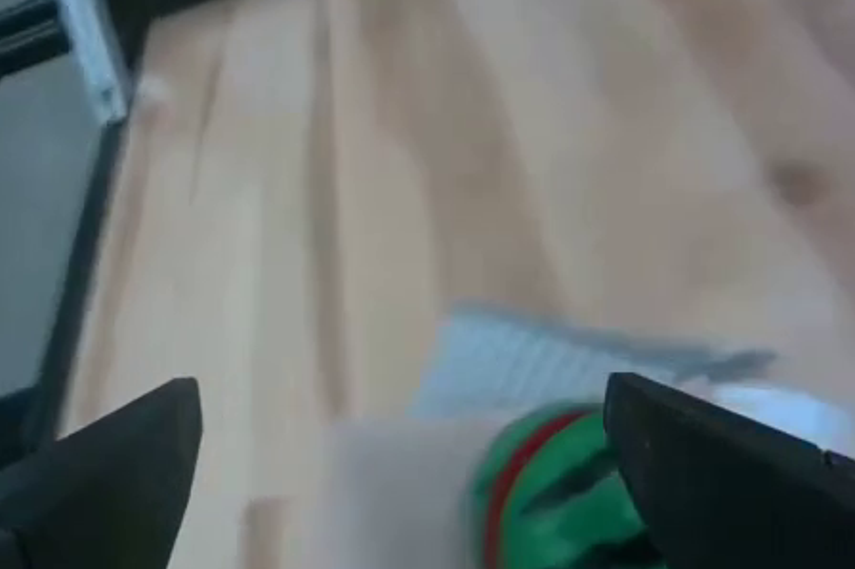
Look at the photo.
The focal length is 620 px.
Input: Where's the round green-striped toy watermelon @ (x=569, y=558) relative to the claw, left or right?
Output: It's right for the round green-striped toy watermelon @ (x=569, y=558).
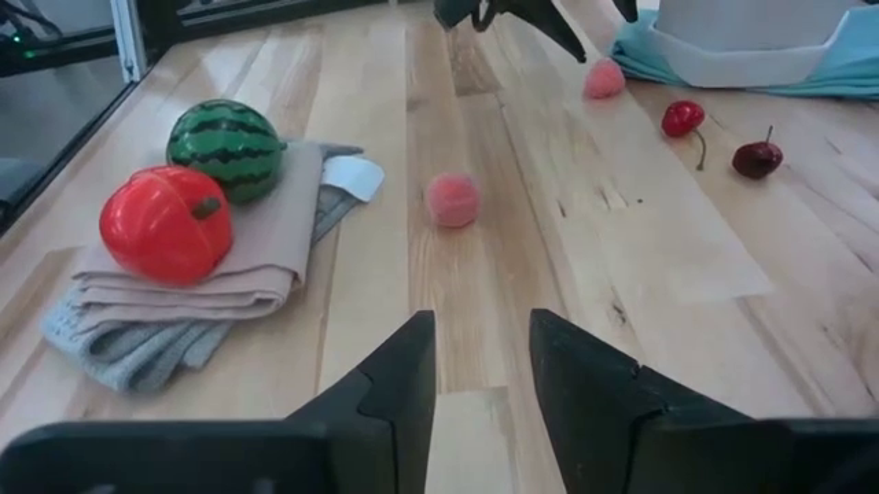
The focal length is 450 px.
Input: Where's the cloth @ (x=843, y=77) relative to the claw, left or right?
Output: It's right for the cloth @ (x=843, y=77).
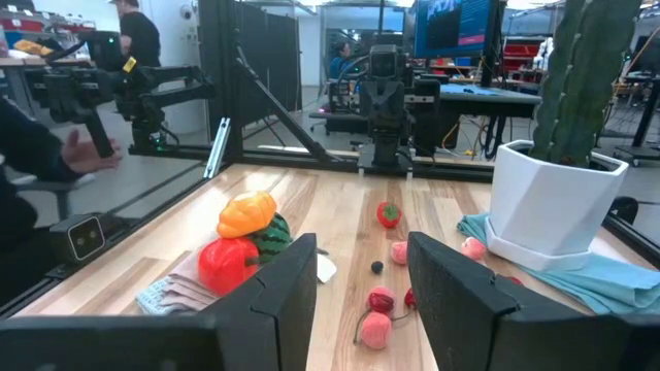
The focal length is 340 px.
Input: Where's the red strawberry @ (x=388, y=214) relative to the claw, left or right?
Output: It's right for the red strawberry @ (x=388, y=214).
